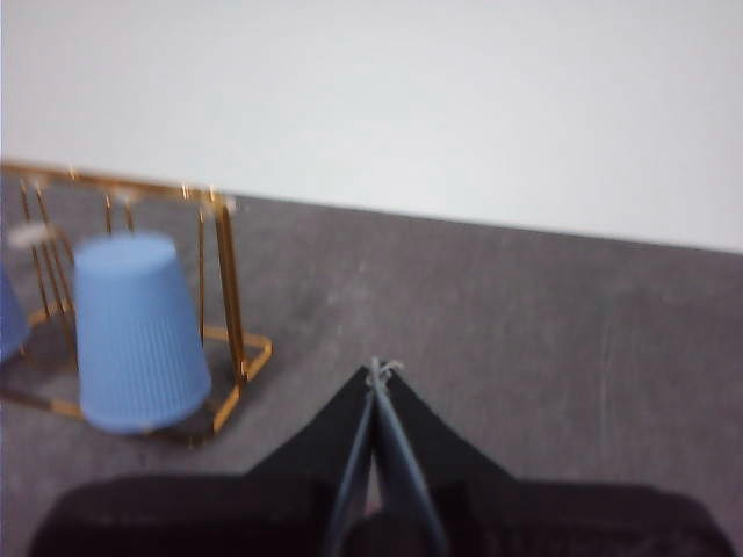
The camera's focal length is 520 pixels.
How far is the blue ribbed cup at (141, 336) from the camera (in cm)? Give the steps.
Physical size ≈ 12.5 cm
Opposite edges: (136, 233), (147, 430)
Size in pixels = √((147 − 136)² + (430 − 233)²) = 197 px
Distance = focal length × physical size / size in pixels = 520 × 12.5 / 197 = 33.0 cm
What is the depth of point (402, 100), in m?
0.725
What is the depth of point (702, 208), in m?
0.714
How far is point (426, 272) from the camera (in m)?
0.629
